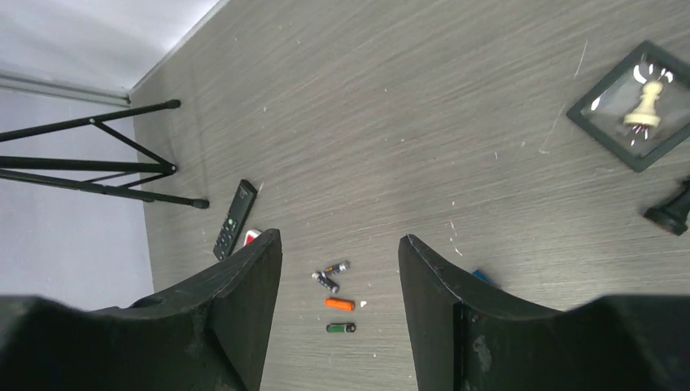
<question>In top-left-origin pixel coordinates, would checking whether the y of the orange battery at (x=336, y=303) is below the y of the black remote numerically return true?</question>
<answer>No</answer>
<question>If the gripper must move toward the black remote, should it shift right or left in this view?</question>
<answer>Left</answer>
